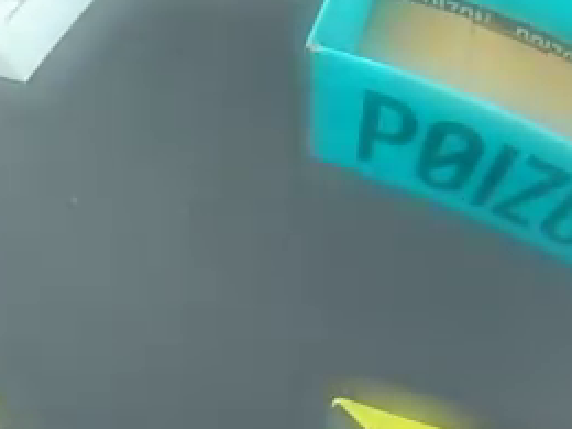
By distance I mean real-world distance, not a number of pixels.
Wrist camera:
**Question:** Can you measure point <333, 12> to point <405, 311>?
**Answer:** 10.7 inches

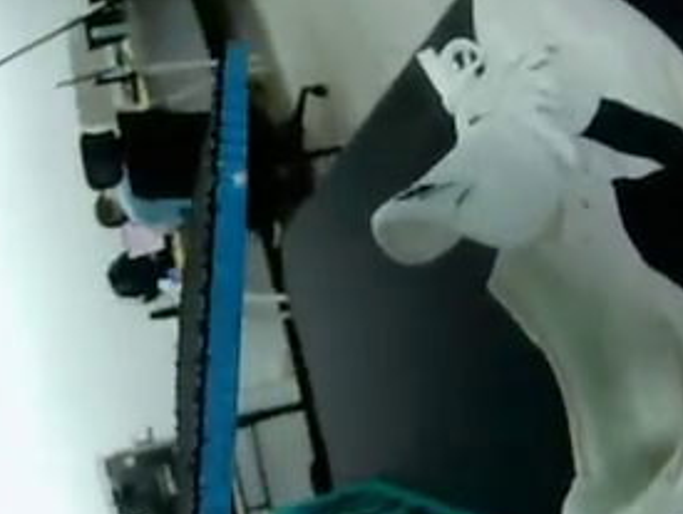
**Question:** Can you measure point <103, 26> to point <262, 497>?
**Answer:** 125.1 inches

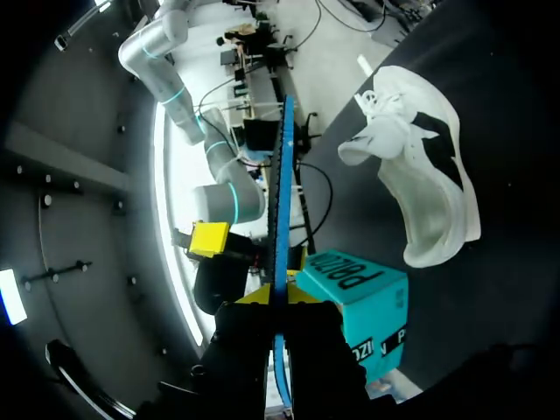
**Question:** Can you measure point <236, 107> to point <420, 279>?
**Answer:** 138.7 inches

